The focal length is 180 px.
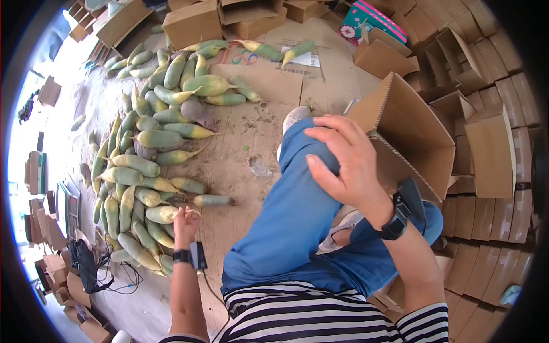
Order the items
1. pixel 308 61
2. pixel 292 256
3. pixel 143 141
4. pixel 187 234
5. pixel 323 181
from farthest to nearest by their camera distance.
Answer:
pixel 308 61, pixel 143 141, pixel 187 234, pixel 292 256, pixel 323 181

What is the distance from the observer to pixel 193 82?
0.530 metres

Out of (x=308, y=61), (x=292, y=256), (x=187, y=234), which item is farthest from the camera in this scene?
(x=308, y=61)

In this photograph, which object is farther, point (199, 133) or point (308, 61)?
point (308, 61)

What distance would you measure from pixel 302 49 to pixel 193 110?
0.590 m

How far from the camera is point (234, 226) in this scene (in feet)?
2.140

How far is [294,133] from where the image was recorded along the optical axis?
29.8cm

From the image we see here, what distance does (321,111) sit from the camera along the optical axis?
0.723m

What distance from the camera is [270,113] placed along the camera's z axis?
27.33 inches

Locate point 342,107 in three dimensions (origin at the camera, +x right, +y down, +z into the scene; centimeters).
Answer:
(30.3, -30.7, 73.7)

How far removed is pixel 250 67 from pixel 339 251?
77.7 cm

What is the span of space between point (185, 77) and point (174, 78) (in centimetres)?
5.2

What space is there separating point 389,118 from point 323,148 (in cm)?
44.8

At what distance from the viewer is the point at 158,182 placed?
1.807 ft

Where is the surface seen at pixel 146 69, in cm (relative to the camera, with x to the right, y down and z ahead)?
(-67.7, -54.2, 60.0)

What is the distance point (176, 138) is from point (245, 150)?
276mm

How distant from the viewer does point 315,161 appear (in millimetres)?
208

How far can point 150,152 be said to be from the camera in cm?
53.0

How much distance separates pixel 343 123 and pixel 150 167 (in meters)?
0.620

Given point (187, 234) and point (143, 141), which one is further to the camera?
point (143, 141)

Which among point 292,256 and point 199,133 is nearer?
point 292,256

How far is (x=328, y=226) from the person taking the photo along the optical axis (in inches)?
11.07

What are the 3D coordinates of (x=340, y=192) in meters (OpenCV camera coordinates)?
(0.079, 0.023, 0.208)
